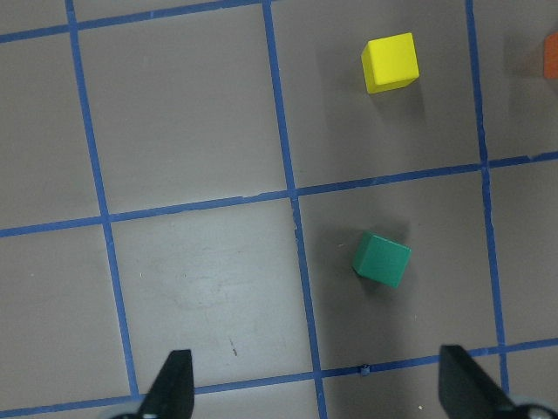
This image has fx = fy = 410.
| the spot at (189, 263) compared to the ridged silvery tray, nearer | no ridged silvery tray visible |
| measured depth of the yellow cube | 0.446m |
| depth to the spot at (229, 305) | 0.527m |
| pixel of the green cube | (381, 259) |
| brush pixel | brush not found |
